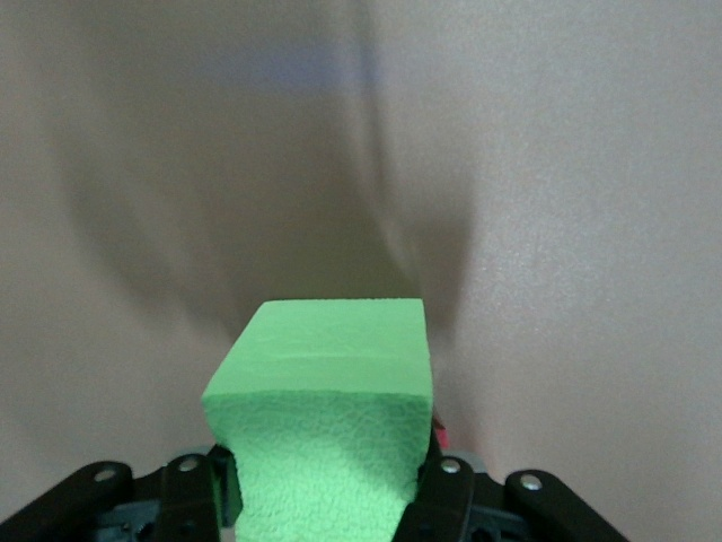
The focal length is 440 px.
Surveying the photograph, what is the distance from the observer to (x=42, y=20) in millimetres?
138

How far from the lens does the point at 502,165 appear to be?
14.0 cm

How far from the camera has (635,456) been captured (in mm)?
176

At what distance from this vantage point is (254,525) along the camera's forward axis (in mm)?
123

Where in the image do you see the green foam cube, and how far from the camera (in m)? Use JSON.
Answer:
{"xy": [322, 429], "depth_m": 0.110}

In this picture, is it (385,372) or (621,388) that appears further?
(621,388)

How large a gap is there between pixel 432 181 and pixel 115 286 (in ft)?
0.421

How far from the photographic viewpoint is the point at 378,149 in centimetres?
14.2

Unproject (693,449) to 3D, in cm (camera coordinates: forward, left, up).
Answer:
(17.2, -13.0, -6.9)

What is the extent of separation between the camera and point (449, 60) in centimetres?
13.1

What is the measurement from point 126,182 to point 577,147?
15.3 centimetres

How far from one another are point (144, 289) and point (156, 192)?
0.131 ft

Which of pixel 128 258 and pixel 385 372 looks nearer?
pixel 385 372

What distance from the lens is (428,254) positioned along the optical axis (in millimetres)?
154

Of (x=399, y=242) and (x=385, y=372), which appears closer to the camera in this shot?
(x=385, y=372)

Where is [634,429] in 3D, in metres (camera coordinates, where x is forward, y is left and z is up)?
(0.171, -0.107, -0.061)

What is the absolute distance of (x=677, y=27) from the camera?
0.122 meters

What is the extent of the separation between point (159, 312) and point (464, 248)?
12.0 centimetres
